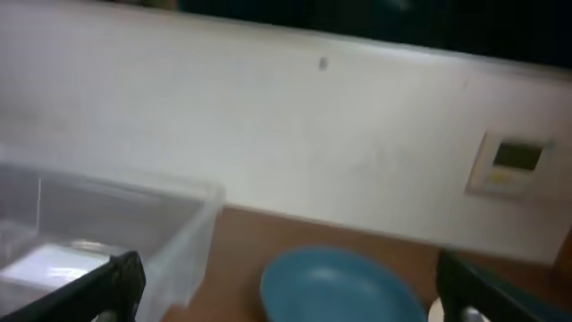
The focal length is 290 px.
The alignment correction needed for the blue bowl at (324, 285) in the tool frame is 6.0 cm to the right and 27.5 cm down.
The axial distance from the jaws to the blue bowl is 24.0 cm.
